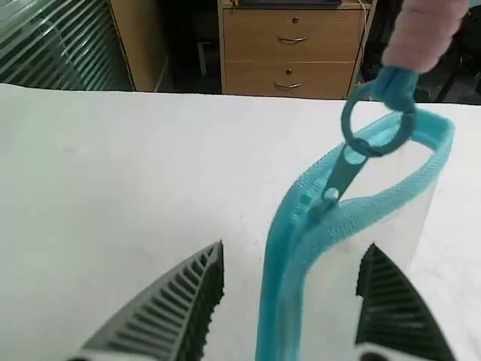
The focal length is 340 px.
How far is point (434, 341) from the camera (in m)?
0.082
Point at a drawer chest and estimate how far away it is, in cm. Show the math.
Pixel: (279, 52)
Endpoints: (221, 49), (361, 49)
Span in pixels = 361 - 221 = 140 px
Physical span: about 53.8 cm
Distance = focal length * physical span / span in pixels = 340 * 53.8 / 140 = 130.7 cm
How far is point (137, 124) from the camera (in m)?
0.510
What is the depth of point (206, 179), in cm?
42.7
